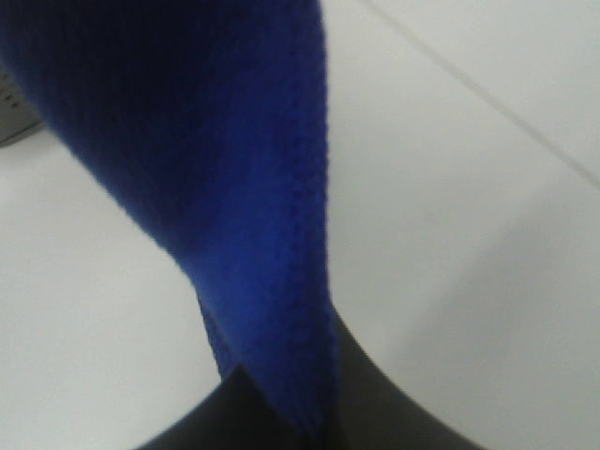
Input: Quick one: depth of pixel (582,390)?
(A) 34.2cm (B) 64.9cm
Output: (A)
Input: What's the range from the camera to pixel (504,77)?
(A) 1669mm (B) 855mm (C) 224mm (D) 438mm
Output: (D)
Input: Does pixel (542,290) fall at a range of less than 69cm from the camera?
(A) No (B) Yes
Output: (B)
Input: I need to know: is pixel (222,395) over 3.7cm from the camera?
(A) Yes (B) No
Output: (A)
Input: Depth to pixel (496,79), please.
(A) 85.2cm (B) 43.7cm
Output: (B)
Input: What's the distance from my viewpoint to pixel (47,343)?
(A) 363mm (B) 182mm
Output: (A)
